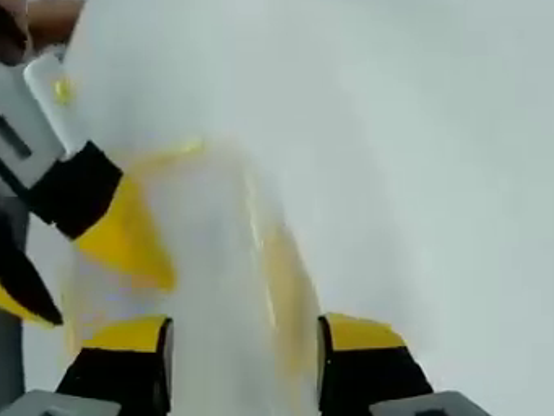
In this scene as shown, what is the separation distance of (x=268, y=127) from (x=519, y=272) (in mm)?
207

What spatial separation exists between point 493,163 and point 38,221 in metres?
0.383

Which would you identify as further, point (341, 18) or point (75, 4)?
point (75, 4)

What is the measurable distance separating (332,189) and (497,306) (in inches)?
5.38

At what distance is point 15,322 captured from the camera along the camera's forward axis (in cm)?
24.4

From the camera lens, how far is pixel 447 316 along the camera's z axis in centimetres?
18.3

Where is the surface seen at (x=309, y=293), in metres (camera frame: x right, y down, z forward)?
(0.020, 0.052, 0.206)

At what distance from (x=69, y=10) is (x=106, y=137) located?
0.465 m

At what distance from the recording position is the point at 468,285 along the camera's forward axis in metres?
0.186

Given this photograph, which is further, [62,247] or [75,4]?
[75,4]

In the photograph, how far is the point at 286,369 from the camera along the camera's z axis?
0.193 metres

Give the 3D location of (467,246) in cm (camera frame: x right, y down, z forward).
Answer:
(12.0, 2.8, 19.4)

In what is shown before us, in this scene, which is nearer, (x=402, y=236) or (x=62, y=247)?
(x=402, y=236)

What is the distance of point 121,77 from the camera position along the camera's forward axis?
309 mm

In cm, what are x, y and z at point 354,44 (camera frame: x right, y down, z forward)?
(6.9, -13.6, 26.3)

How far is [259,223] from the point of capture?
22.8 cm

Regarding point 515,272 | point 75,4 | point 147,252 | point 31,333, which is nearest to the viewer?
point 147,252

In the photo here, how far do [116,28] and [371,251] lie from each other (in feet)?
1.250

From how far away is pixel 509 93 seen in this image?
220 millimetres

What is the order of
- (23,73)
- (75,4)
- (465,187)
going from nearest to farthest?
(23,73) < (465,187) < (75,4)

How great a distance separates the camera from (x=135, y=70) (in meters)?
0.307

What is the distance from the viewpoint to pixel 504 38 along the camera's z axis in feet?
0.776

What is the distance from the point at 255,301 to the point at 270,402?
6.6 centimetres
